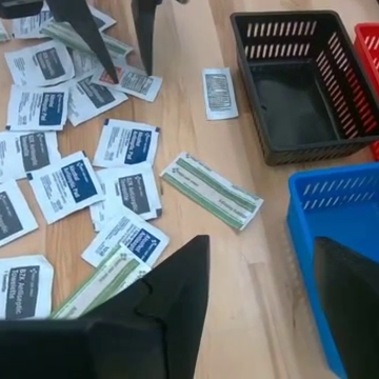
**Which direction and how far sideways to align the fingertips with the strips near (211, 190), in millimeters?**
left 26 millimeters

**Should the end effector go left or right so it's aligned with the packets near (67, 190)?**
left

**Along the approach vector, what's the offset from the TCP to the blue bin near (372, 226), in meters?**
approx. 0.179 meters

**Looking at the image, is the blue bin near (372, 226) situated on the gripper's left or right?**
right

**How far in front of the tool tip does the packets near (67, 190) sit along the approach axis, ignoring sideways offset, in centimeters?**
approx. 16.8 centimeters

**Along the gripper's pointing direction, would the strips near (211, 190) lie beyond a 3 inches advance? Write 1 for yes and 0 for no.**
1

